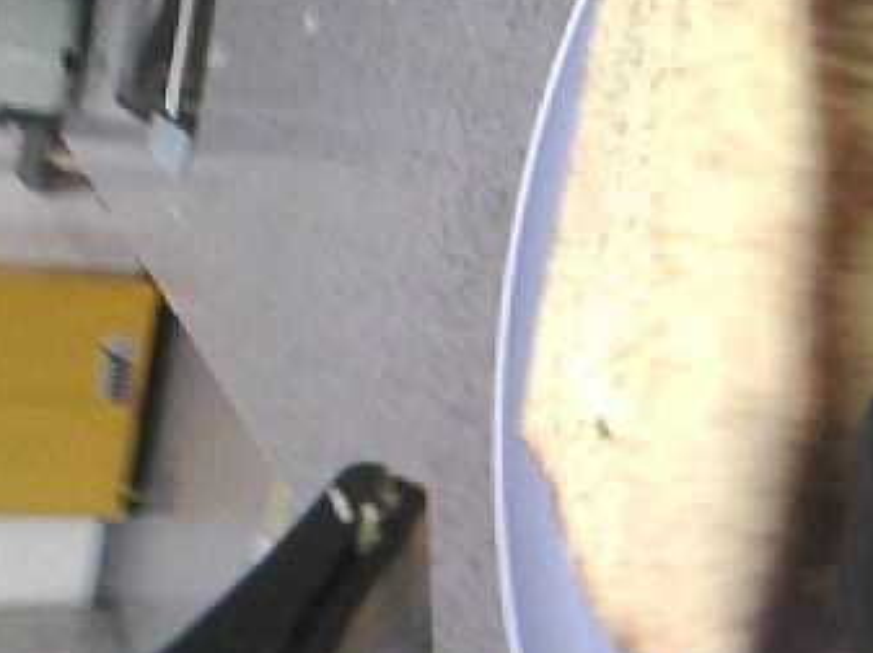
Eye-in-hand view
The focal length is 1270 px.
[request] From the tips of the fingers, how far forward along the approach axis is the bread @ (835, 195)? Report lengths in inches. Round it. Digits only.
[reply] 1
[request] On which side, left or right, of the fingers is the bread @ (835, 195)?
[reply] right
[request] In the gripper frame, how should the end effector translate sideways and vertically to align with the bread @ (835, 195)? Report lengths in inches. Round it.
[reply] right: 1, up: 1
